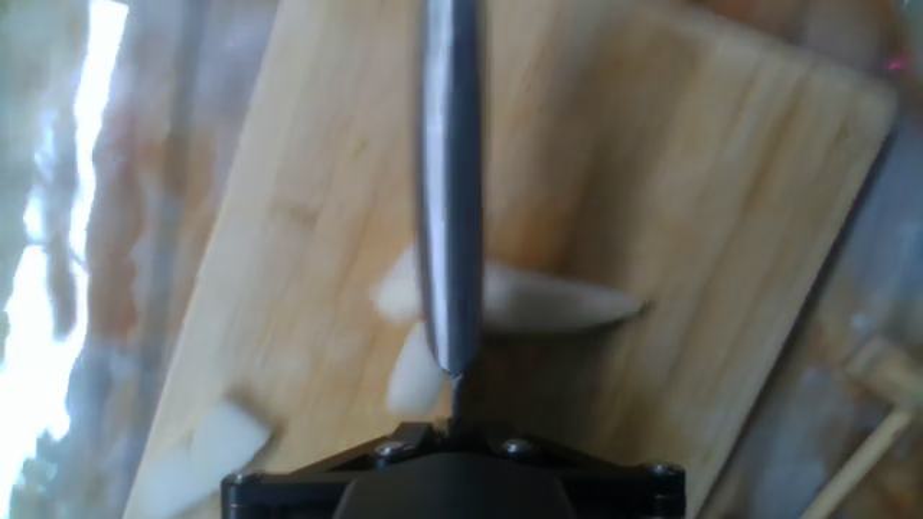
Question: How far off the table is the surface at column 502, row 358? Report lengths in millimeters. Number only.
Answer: 17

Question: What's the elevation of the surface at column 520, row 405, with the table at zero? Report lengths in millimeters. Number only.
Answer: 18

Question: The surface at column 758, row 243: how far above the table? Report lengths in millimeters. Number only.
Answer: 18

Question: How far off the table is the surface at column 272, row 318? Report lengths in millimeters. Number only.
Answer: 18

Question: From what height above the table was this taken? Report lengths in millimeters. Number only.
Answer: 279

